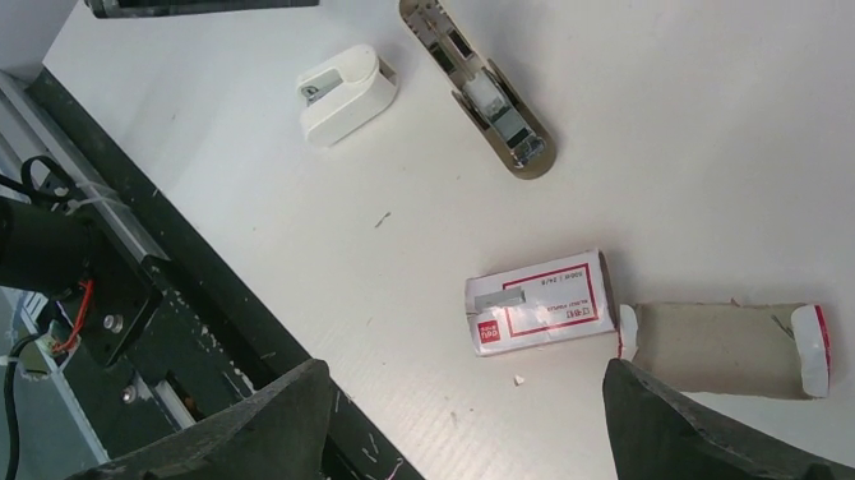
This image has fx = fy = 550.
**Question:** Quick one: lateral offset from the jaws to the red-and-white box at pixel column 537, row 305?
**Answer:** Right: 3.2 centimetres

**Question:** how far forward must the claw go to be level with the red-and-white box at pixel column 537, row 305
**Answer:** 7.8 centimetres

